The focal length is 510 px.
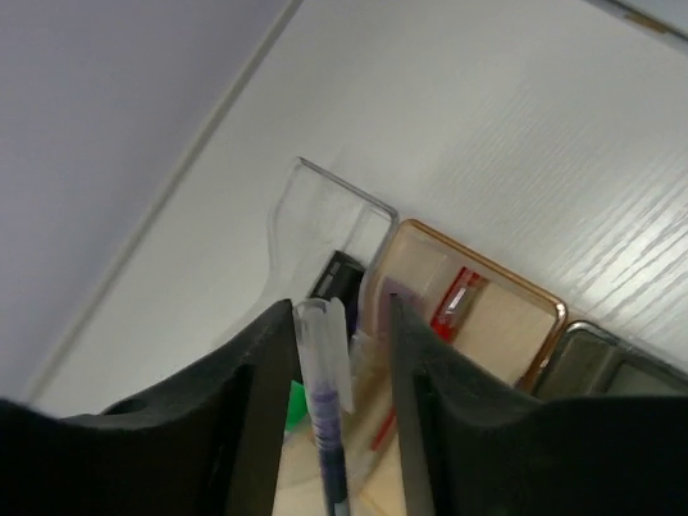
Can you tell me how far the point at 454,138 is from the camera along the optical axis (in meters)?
0.29

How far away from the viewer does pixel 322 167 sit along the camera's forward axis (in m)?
0.35

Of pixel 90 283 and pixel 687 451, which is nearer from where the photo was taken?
pixel 687 451

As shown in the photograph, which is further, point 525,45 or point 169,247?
point 169,247

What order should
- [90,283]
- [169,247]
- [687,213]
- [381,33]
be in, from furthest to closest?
[90,283], [169,247], [381,33], [687,213]

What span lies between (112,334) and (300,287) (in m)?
0.25

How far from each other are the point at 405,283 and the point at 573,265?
82 mm

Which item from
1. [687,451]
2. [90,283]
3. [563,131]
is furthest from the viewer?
[90,283]

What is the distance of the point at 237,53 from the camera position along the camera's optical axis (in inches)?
16.91

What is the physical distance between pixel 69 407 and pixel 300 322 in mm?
472

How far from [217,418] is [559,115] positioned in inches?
9.41

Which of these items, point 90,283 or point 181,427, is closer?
point 181,427

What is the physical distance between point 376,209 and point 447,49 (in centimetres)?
10.8

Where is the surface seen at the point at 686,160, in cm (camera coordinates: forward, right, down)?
(21.2, 14.8, -4.2)

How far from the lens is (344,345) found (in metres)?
0.16

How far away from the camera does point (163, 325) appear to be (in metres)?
0.44

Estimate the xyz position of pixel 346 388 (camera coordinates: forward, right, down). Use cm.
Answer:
(16.7, 0.1, 4.3)

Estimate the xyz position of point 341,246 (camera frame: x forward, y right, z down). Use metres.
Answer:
(0.326, -0.001, -0.008)

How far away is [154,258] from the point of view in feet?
1.56

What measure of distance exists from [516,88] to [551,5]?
4.9 centimetres

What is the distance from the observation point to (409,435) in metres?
0.10

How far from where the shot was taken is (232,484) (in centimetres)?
8.3

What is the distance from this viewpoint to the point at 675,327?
204 millimetres
